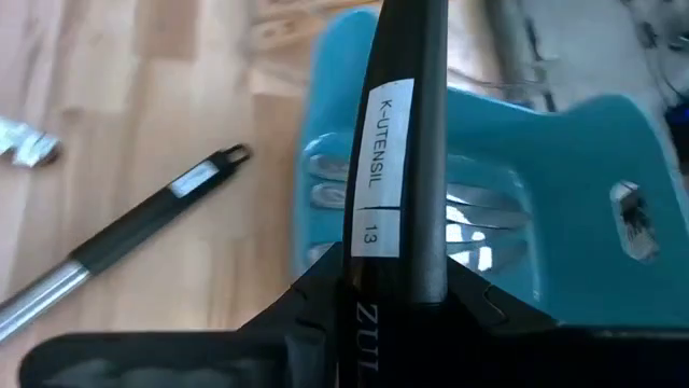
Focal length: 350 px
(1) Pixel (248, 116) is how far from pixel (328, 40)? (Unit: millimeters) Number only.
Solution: 120
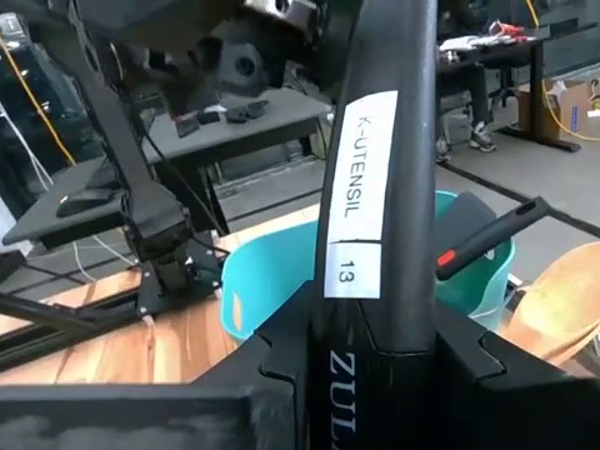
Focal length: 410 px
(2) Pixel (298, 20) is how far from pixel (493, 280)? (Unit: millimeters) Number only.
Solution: 277
